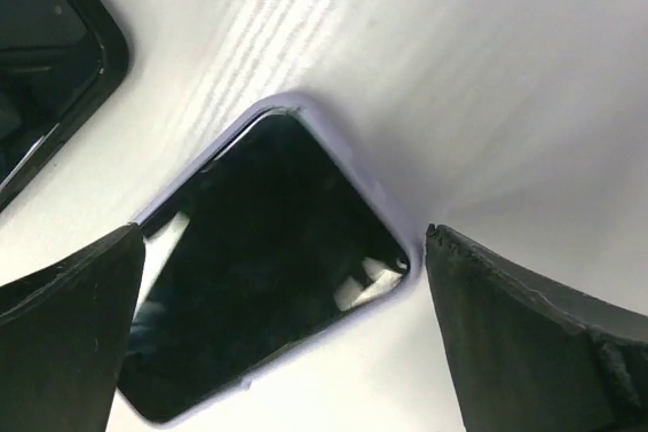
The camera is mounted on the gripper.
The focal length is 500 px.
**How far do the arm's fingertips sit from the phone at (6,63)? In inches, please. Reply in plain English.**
Straight-line range from the fingertips to the phone at (6,63): 4.9 inches.

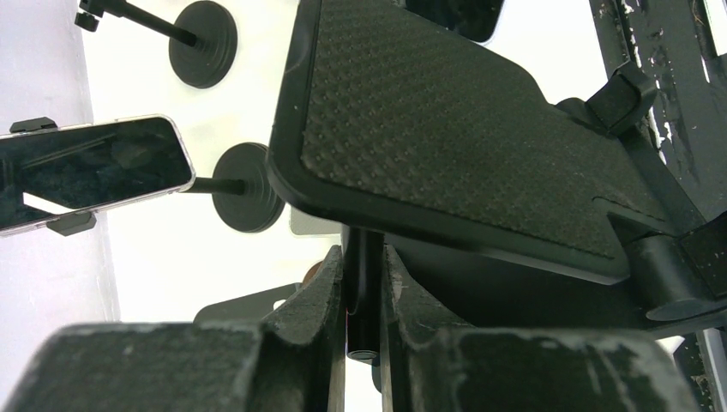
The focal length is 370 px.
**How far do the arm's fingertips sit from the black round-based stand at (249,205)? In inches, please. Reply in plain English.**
Straight-line range from the fingertips to the black round-based stand at (249,205): 13.2 inches.

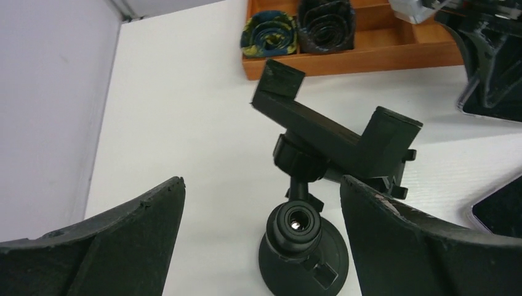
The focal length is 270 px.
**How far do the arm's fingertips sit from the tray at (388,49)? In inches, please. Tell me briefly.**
Straight-line range from the fingertips to the tray: 13.0 inches.

